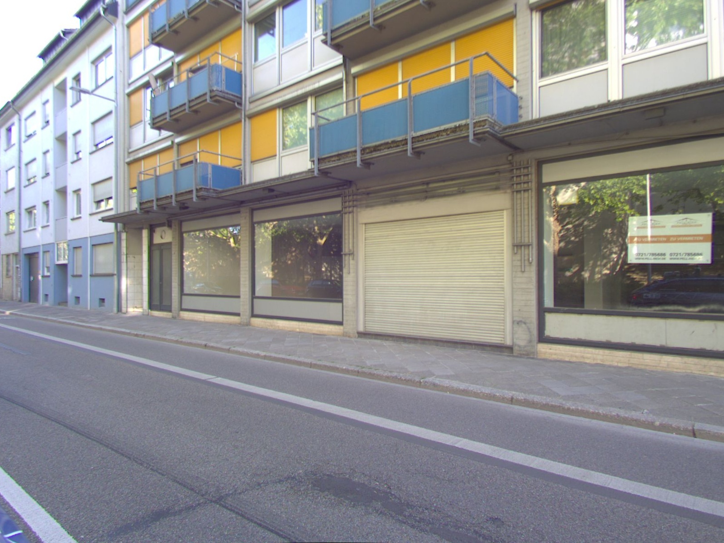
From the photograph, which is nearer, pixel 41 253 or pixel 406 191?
pixel 406 191

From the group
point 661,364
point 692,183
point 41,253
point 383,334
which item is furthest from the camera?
point 41,253

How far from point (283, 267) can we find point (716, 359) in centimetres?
1519

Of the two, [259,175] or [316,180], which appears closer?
[316,180]

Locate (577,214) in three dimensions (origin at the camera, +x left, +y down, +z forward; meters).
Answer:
(-5.74, -1.48, 12.45)

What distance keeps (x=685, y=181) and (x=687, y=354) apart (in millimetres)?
2934

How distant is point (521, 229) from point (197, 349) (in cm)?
741

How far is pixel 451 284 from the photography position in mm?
9050

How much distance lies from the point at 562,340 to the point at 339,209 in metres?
5.62

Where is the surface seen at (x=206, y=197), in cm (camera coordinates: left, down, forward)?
(429, -198, 1218)

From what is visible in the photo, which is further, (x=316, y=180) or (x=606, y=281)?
(x=606, y=281)

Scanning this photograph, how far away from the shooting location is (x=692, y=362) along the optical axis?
6768 millimetres

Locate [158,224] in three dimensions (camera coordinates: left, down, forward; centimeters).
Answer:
(757, -171, 1631)

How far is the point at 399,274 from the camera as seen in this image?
984cm

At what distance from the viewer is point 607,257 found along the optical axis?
485 inches

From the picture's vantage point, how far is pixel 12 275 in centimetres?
2900

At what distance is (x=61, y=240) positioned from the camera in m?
23.0

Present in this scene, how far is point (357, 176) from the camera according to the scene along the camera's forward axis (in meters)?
9.99

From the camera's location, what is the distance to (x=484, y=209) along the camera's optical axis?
863cm

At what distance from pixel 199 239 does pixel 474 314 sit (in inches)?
433

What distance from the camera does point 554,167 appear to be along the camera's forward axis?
312 inches

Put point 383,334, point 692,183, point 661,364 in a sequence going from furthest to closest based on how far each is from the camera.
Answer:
point 383,334, point 692,183, point 661,364

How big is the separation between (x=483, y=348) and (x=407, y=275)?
84.0 inches
